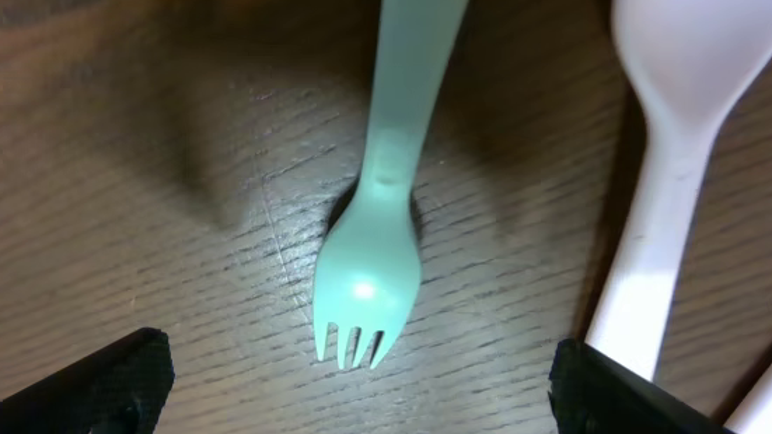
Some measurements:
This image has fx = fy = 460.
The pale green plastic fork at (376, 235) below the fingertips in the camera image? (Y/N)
N
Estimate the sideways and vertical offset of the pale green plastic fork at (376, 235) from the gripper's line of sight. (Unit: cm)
0.4cm right and 2.0cm up
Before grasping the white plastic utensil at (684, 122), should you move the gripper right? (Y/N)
Y
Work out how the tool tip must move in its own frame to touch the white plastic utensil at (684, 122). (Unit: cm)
7.0cm right, 4.7cm up and 2.4cm forward
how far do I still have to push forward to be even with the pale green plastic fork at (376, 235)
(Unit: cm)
2.2cm
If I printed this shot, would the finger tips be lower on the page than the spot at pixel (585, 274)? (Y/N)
Y
